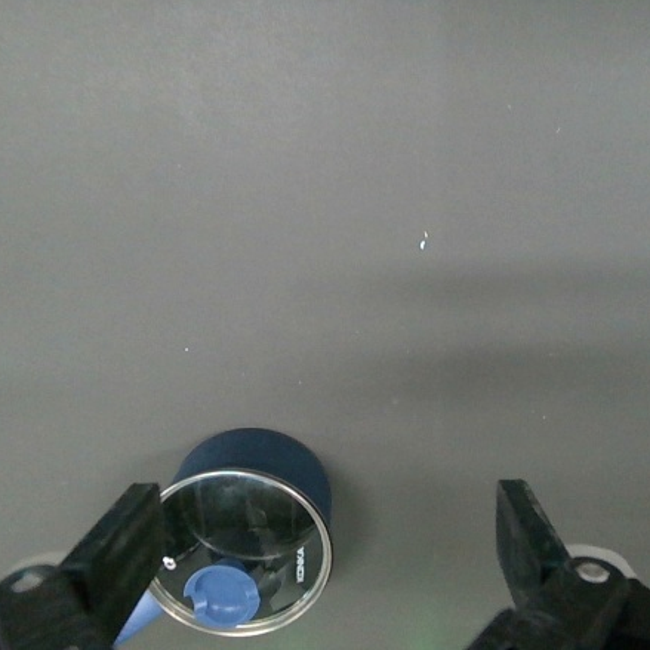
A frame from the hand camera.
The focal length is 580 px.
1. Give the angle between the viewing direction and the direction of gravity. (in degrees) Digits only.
18
